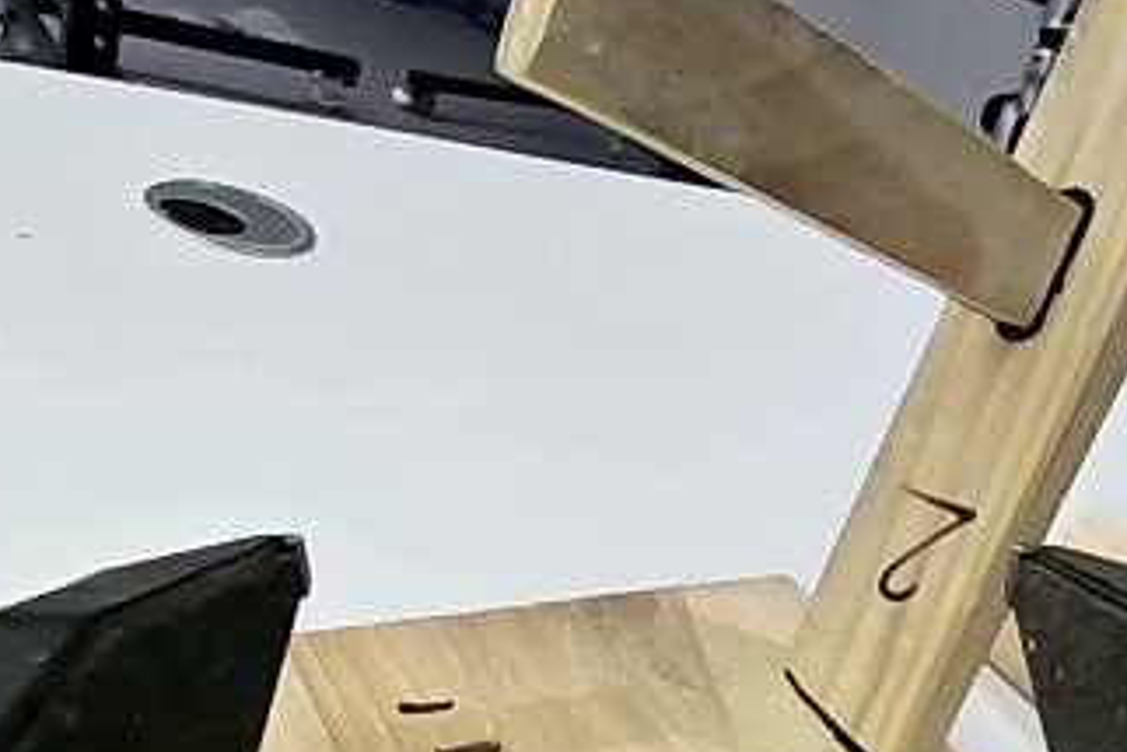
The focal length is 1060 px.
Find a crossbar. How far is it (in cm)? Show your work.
Pixel: (771, 92)
Endpoints: (750, 194), (830, 35)
Span in pixels = √((830 − 750)² + (194 − 35)²) = 178 px
True span ≈ 2.4 cm
Distance from the camera = focal length × true span ÷ span in pixels = 1060 × 2.4 ÷ 178 = 14.3 cm
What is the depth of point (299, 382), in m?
0.322
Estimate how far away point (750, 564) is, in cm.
32.8
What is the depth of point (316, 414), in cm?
31.1
